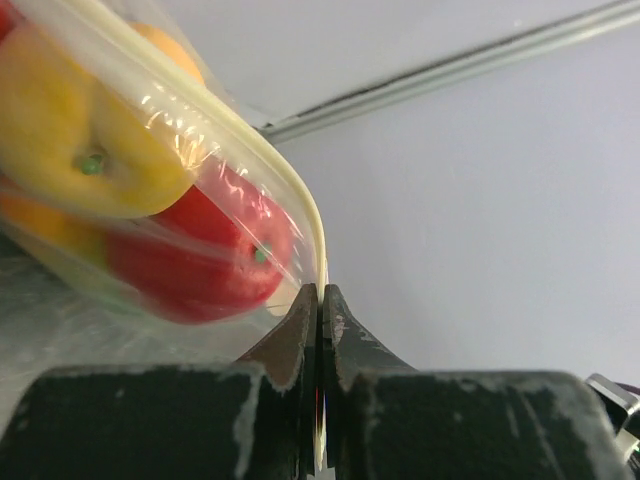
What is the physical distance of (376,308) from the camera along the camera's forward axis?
776 millimetres

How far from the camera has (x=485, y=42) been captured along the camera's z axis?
2.181ft

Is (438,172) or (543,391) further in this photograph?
(438,172)

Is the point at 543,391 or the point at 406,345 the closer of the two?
the point at 543,391

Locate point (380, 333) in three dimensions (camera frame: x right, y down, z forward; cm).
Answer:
(10.8, 18.8, 78.1)

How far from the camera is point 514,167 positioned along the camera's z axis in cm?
70.3

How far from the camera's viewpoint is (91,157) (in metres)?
0.146

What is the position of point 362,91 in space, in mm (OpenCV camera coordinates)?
(66, -271, 713)

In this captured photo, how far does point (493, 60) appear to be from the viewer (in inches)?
26.53

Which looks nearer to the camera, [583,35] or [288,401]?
[288,401]

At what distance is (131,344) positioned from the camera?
0.911 ft

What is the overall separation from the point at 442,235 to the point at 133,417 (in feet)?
2.449

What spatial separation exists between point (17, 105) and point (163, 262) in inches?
3.14

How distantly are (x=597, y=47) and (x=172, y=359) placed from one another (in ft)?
2.604

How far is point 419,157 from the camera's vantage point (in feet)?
2.397

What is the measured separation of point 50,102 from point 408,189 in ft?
2.161

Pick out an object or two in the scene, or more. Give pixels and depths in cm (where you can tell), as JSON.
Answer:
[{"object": "red fruit", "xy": [201, 262], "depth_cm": 17.7}, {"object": "yellow fruit", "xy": [85, 150], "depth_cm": 14.4}, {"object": "white zip strip", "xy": [297, 193]}]

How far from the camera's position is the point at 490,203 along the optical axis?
2.354ft
